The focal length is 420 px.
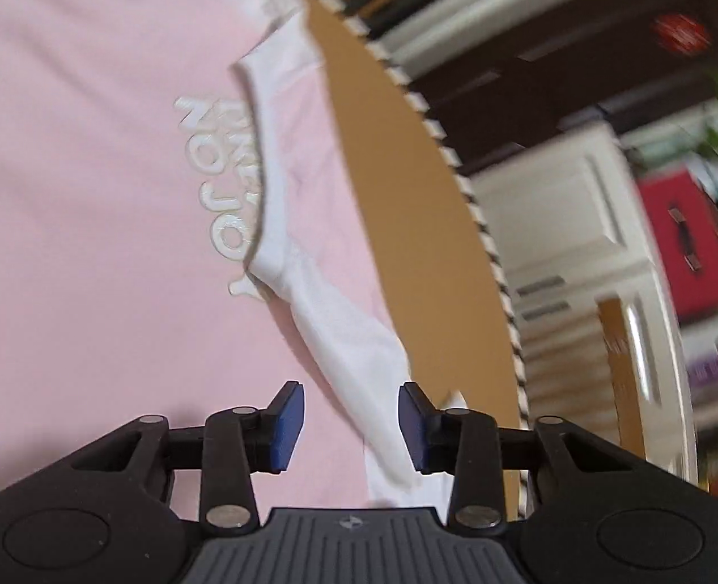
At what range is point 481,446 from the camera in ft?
0.273

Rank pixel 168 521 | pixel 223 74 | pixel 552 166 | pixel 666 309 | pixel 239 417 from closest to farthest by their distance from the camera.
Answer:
1. pixel 168 521
2. pixel 239 417
3. pixel 223 74
4. pixel 666 309
5. pixel 552 166

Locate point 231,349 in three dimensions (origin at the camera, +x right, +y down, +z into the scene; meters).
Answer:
(-0.082, 0.037, 0.266)

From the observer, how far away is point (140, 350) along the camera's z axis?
221mm

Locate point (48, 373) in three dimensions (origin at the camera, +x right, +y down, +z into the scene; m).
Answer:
(-0.162, 0.042, 0.177)

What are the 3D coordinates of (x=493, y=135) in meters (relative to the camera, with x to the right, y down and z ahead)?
(0.605, -0.703, 1.767)

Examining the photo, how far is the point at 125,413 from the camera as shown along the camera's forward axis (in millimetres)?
204

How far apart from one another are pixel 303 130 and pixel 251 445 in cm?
33.9

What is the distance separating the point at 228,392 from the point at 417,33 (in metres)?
2.236

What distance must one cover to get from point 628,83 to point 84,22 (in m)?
1.899

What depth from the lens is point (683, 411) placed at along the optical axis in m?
0.786

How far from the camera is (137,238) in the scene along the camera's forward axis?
0.236 m

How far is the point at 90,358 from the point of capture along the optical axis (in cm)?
19.7

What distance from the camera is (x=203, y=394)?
0.795 ft

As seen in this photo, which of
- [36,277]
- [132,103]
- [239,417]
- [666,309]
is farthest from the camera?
[666,309]

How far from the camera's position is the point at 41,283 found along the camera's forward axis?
0.185 m

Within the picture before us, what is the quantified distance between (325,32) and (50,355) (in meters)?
0.482

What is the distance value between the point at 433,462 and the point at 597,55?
2.047m

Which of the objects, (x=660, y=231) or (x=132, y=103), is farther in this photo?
(x=660, y=231)

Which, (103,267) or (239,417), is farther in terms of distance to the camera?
(103,267)

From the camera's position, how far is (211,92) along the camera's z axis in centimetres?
30.8

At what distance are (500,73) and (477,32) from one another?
1.146 ft

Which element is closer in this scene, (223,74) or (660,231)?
(223,74)
